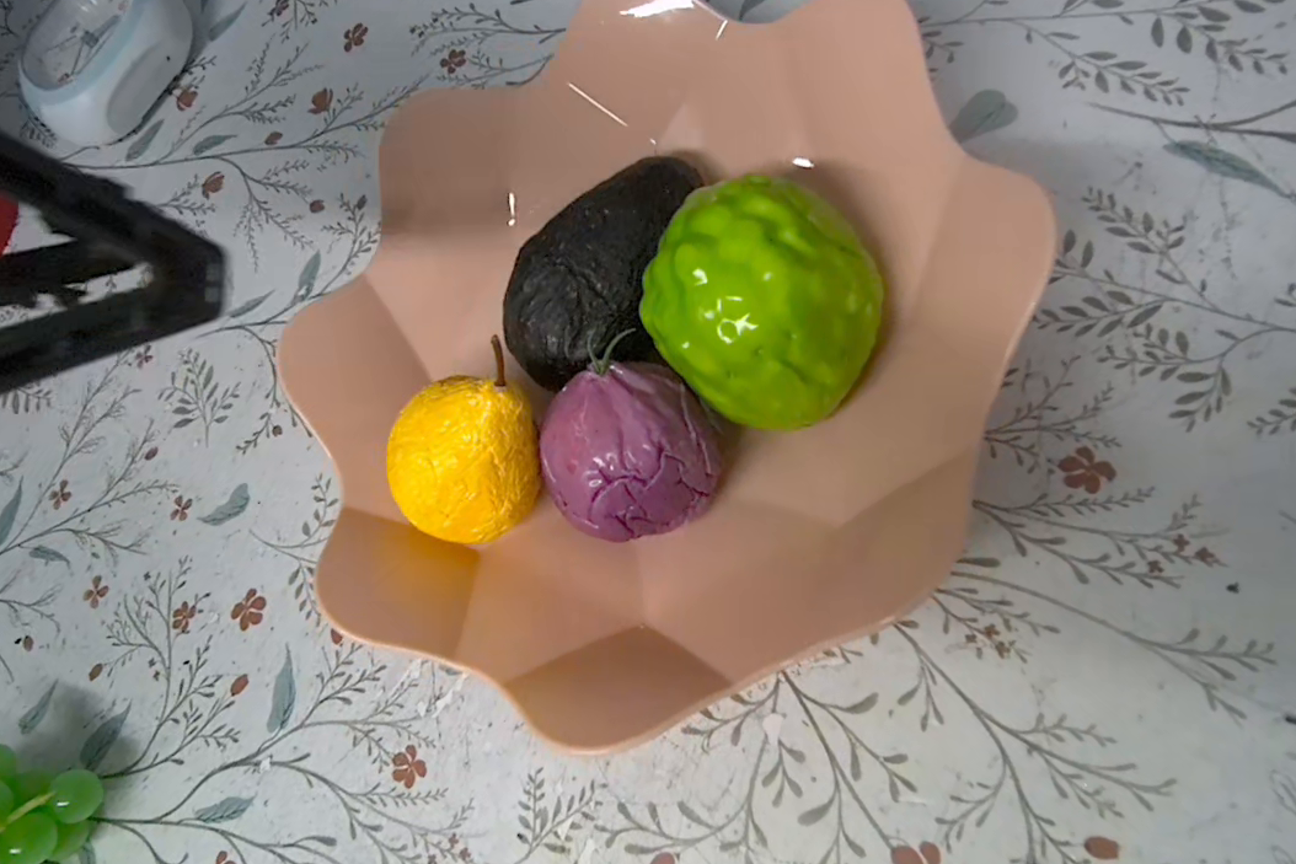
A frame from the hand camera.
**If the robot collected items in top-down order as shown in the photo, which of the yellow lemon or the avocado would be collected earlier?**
the avocado

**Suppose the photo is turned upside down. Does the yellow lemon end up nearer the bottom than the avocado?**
no

